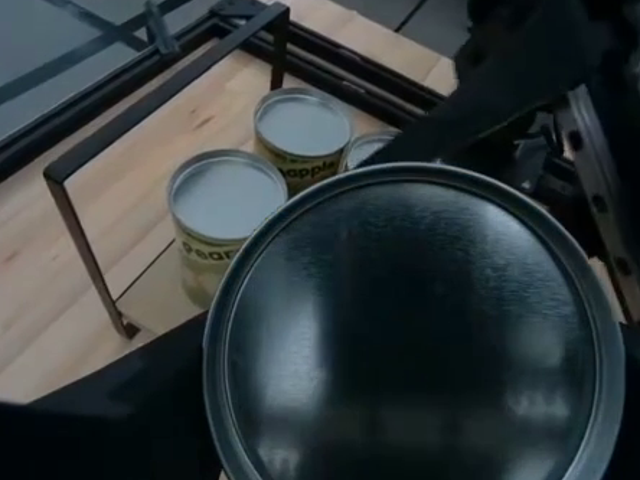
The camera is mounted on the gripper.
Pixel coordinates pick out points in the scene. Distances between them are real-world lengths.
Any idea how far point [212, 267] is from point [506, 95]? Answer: 8.1 inches
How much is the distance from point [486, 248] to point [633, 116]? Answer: 3.2 inches
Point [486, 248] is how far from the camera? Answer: 3.1 inches
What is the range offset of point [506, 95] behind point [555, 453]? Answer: 1.9 inches
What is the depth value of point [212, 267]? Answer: 11.0 inches
